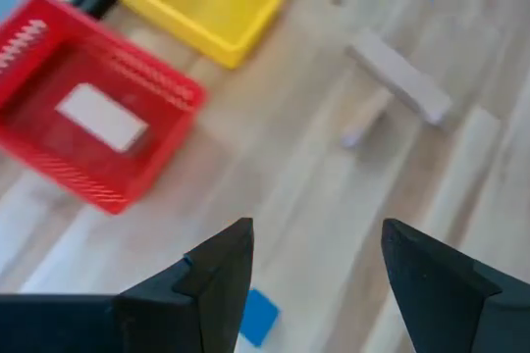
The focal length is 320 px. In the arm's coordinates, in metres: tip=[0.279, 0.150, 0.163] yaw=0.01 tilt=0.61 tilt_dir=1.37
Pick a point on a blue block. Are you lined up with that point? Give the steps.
Blue block: pixel (260, 309)
Spot straight below the gripper: (279, 249)
Offset right in the picture ≈ -0.015 m
Offset up in the picture ≈ -0.048 m
Picture right, in the arm's axes = (cos(yaw), sin(yaw)) = (cos(0.01), sin(0.01)) = (1.000, 0.010)
Picture up, in the arm's axes = (-sin(yaw), cos(yaw)) = (-0.010, 1.000)
Move = offset right × picture right + offset up × picture up = -0.015 × (1.000, 0.010) + (-0.048) × (-0.010, 1.000) = (-0.015, -0.048) m
Goal = tip + move = (0.279, 0.150) + (-0.015, -0.048) = (0.264, 0.102) m
Length of the move = √((-0.015)² + (-0.048)²) = 0.050 m
Lined up (within 0.02 m)? 0.050 ≥ 0.02, so no
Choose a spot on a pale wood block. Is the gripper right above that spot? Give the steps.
Pale wood block: pixel (411, 84)
Spot straight below the gripper: (279, 249)
Offset right in the picture ≈ 0.134 m
Offset up in the picture ≈ 0.164 m
Picture right, in the arm's axes = (cos(yaw), sin(yaw)) = (cos(0.01), sin(0.01)) = (1.000, 0.010)
Picture up, in the arm's axes = (-sin(yaw), cos(yaw)) = (-0.010, 1.000)
Move = offset right × picture right + offset up × picture up = 0.134 × (1.000, 0.010) + 0.164 × (-0.010, 1.000) = (0.132, 0.165) m
Goal = tip + move = (0.279, 0.150) + (0.132, 0.165) = (0.411, 0.315) m
Length of the move = √(0.132² + 0.165²) = 0.211 m
Lined up (within 0.02 m)? 0.211 ≥ 0.02, so no
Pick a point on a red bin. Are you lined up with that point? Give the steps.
Red bin: pixel (51, 54)
Spot straight below the gripper: (279, 249)
Offset right in the picture ≈ -0.199 m
Offset up in the picture ≈ 0.163 m
Picture right, in the arm's axes = (cos(yaw), sin(yaw)) = (cos(0.01), sin(0.01)) = (1.000, 0.010)
Picture up, in the arm's axes = (-sin(yaw), cos(yaw)) = (-0.010, 1.000)
Move = offset right × picture right + offset up × picture up = -0.199 × (1.000, 0.010) + 0.163 × (-0.010, 1.000) = (-0.201, 0.161) m
Goal = tip + move = (0.279, 0.150) + (-0.201, 0.161) = (0.078, 0.311) m
Length of the move = √((-0.201)² + 0.161²) = 0.258 m
Lined up (within 0.02 m)? 0.258 ≥ 0.02, so no
